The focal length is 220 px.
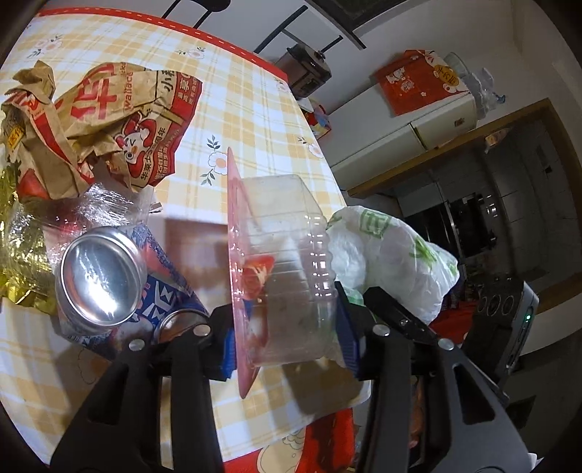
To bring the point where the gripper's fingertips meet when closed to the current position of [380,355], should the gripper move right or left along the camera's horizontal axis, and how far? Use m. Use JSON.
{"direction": "right", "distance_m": 0.032}

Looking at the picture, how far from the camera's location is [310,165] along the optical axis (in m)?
0.313

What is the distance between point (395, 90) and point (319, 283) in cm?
160.0

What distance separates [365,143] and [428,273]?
1.460m

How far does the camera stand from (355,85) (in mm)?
1439

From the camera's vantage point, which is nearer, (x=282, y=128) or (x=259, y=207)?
(x=259, y=207)

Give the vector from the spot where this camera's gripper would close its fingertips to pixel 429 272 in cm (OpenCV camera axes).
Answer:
(9.7, -0.7, 0.4)

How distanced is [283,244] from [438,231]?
3.264m

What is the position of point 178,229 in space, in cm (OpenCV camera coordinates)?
(-9.7, -0.4, 17.5)

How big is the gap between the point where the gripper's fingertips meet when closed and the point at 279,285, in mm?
30

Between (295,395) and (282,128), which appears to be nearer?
(295,395)

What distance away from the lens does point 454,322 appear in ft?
4.420

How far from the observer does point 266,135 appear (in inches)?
11.68

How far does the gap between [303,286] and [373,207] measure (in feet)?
8.163

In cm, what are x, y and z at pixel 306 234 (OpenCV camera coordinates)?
(0.8, 0.1, 11.5)

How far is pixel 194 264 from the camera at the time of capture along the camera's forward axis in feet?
0.576

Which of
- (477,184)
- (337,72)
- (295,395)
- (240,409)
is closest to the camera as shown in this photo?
(240,409)

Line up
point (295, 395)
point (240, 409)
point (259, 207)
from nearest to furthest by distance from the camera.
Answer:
point (259, 207), point (240, 409), point (295, 395)

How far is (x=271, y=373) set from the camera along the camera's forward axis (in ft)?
0.613

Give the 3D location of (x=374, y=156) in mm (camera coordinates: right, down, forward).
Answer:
(582, -540, 1435)

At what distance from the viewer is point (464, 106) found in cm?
88.6

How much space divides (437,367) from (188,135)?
0.884 ft

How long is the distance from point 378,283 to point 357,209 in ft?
0.199

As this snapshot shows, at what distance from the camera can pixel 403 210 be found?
299.9 centimetres

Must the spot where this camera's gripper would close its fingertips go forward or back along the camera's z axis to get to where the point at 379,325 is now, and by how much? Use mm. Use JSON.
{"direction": "back", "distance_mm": 50}

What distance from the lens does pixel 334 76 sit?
1322 mm

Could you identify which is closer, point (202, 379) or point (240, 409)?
point (202, 379)
